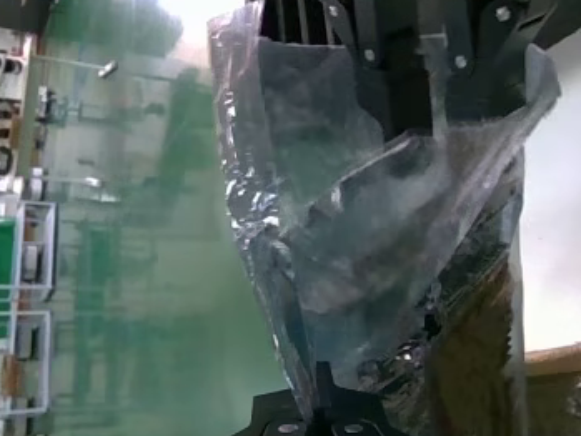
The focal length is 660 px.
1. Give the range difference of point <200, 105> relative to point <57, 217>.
-10.3 feet.
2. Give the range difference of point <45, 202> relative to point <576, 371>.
19.8 feet.
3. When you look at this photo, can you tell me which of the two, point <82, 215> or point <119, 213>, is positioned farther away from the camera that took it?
Point <82, 215>.
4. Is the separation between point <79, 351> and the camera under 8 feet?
No.
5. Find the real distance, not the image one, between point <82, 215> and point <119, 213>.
3.9 feet.
